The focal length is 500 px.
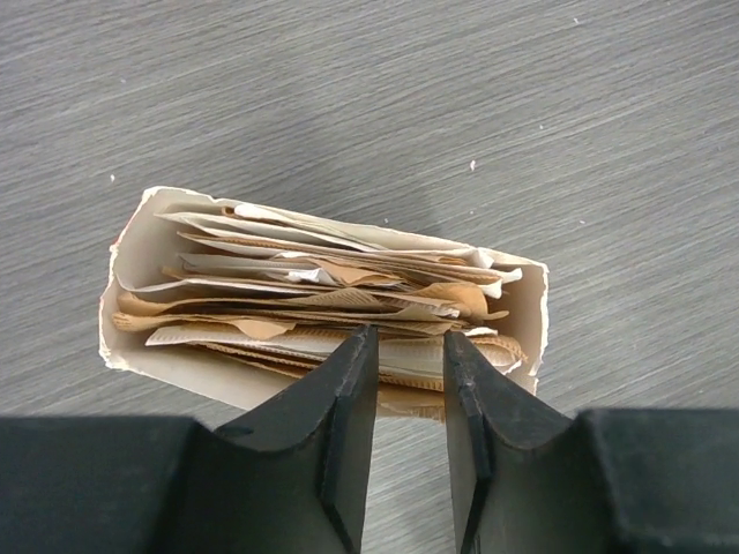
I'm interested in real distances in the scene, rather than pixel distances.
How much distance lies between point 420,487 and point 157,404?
0.517 ft

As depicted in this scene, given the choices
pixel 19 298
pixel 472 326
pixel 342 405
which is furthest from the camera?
pixel 19 298

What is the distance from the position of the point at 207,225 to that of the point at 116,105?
17.3 cm

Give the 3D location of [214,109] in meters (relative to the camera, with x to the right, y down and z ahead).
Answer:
(-0.086, -0.094, 0.289)

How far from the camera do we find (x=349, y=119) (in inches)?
11.48

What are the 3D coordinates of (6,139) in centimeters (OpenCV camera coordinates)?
(-19.5, -7.4, 28.7)

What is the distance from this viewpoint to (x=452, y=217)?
0.962ft

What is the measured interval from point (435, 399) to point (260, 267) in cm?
6.9

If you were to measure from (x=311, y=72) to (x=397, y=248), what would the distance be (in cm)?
17.5

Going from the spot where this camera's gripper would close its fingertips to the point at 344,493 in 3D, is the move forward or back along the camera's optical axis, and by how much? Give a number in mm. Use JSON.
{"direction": "back", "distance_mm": 69}

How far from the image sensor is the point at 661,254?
0.973ft

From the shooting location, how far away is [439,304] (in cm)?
15.1

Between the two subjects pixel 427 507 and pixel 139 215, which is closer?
pixel 139 215

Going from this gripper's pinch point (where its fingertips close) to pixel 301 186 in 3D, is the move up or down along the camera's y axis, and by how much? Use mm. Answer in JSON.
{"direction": "up", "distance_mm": 71}

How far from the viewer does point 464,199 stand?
0.962 feet

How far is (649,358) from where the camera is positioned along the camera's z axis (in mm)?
296

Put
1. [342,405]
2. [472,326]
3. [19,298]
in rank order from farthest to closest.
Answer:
[19,298], [472,326], [342,405]

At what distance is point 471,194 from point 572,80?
0.096 metres

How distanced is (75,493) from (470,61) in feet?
1.009

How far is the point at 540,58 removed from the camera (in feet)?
0.968

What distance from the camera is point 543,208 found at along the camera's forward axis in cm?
29.5

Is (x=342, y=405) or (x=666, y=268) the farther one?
(x=666, y=268)

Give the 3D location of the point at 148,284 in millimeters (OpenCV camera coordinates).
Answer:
(-70, 2, 165)

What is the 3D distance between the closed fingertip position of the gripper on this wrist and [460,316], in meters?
0.019

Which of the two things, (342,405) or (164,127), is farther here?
(164,127)

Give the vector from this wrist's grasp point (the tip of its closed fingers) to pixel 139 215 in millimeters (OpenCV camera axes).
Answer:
(-82, -38, 11)

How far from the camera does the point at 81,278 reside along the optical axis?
288mm
